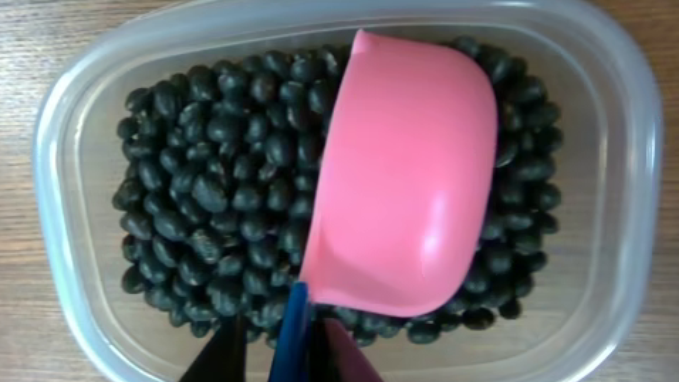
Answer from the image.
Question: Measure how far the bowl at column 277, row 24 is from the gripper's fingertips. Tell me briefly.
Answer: It's 7.6 centimetres.

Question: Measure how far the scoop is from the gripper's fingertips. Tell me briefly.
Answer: It's 4.4 centimetres.

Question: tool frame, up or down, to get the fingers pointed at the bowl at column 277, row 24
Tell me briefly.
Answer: The gripper should go up.

